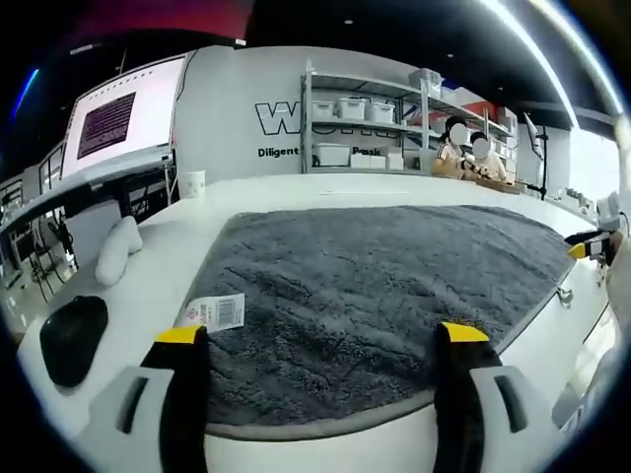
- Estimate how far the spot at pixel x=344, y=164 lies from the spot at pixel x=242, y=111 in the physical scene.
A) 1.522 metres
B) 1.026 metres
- A) 1.522 metres
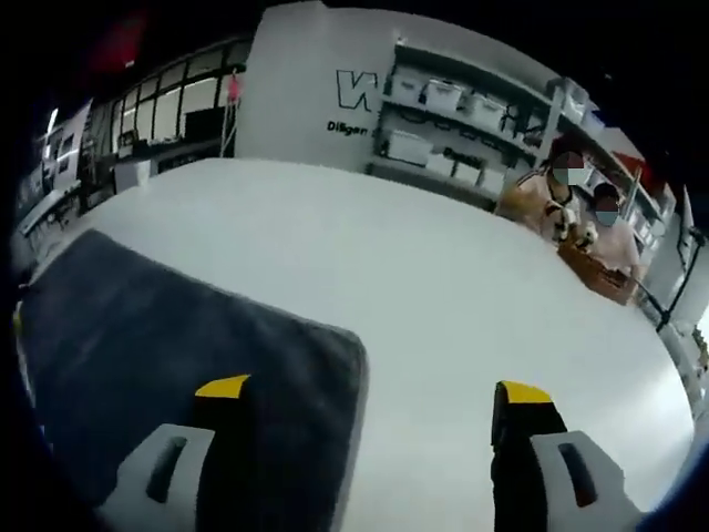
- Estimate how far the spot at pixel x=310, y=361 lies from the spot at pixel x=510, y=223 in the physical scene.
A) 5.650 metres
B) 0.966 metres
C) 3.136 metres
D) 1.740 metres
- B) 0.966 metres
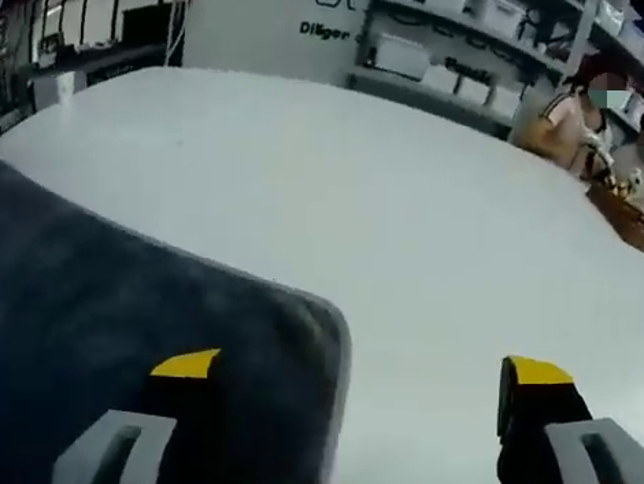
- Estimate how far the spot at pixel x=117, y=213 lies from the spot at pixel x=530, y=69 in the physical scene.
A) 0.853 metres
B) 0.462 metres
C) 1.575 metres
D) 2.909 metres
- D) 2.909 metres
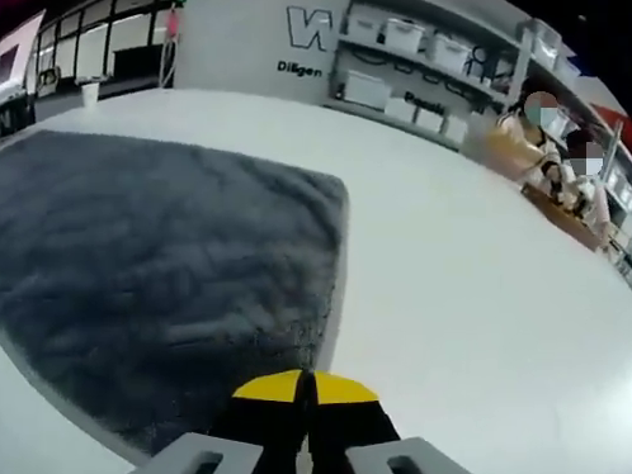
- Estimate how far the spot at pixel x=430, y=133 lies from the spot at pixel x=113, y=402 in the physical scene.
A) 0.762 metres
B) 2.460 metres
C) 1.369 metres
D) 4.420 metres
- B) 2.460 metres
